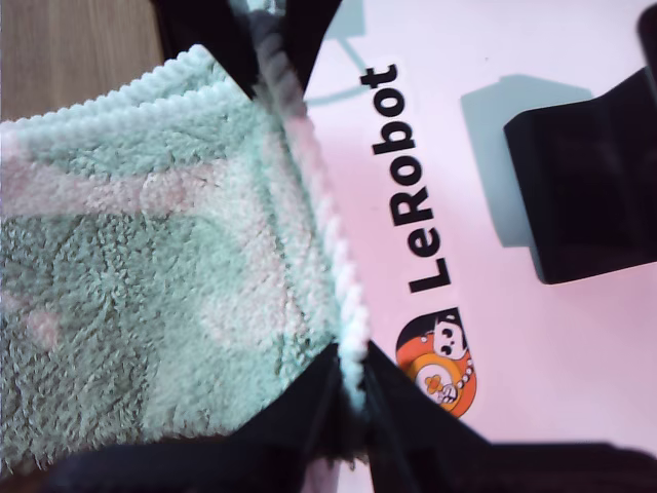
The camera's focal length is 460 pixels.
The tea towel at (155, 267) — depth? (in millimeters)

185 millimeters

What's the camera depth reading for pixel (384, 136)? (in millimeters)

223 millimeters

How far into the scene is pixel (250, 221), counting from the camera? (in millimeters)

183 millimeters

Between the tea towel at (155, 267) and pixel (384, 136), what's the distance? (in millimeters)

120 millimeters

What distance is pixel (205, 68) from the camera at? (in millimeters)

189 millimeters

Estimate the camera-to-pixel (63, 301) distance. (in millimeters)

185 millimeters

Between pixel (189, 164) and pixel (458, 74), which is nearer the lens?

pixel (189, 164)

